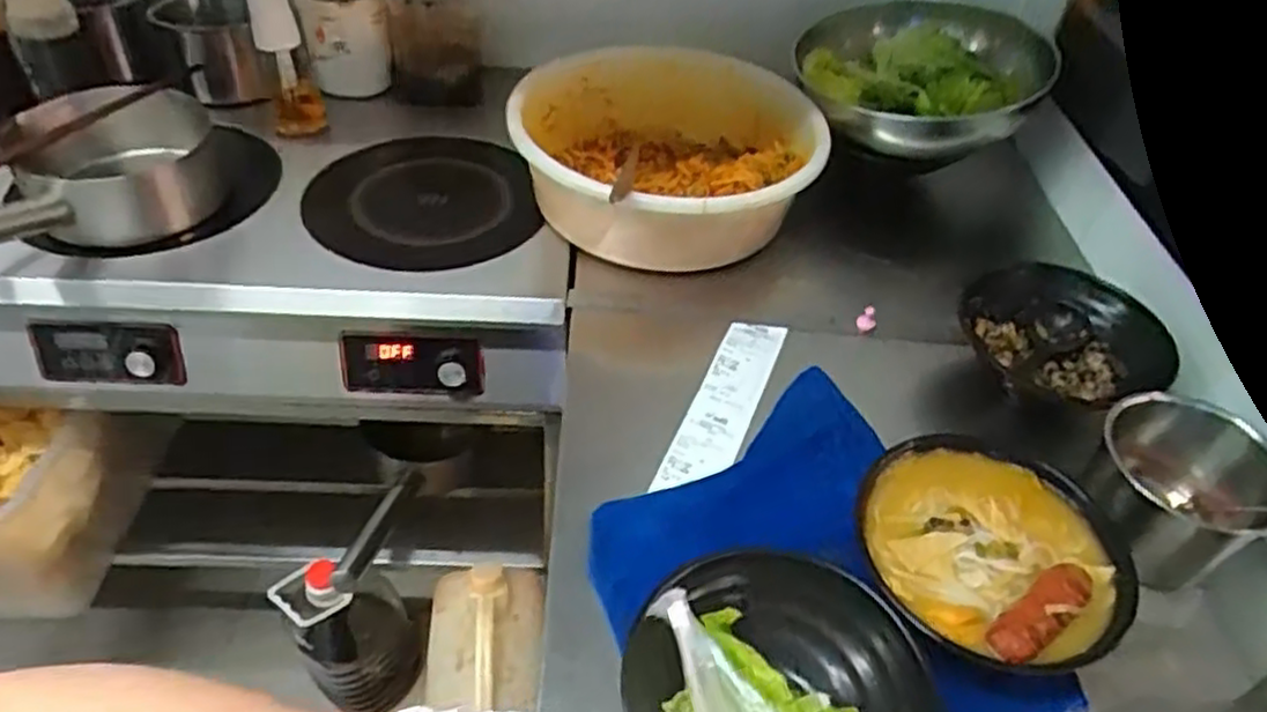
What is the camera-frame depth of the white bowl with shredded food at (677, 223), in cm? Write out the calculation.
Opposite edges: (509, 137), (830, 137)
True span parallel to the image plane ≈ 38.0 cm
Span in pixels = 830 − 509 = 321 px
Focal length ≈ 810 px
Distance from the camera = focal length × true span ÷ span in pixels = 810 × 38.0 ÷ 321 = 95.9 cm
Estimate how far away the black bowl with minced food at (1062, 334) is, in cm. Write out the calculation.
Opposite edges: (961, 329), (1175, 342)
True span parallel to the image plane ≈ 20.7 cm
Span in pixels = √((1175 − 961)² + (342 − 329)²) = 214 px
Distance from the camera = focal length × true span ÷ span in pixels = 810 × 20.7 ÷ 214 = 78.4 cm
